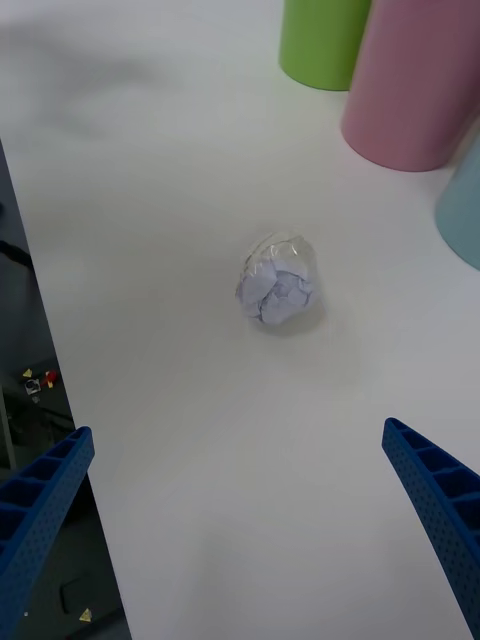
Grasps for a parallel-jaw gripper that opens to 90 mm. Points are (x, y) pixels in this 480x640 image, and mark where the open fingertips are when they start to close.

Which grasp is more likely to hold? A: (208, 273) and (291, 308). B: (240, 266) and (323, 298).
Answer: B

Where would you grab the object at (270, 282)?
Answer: [[231, 269], [329, 292]]

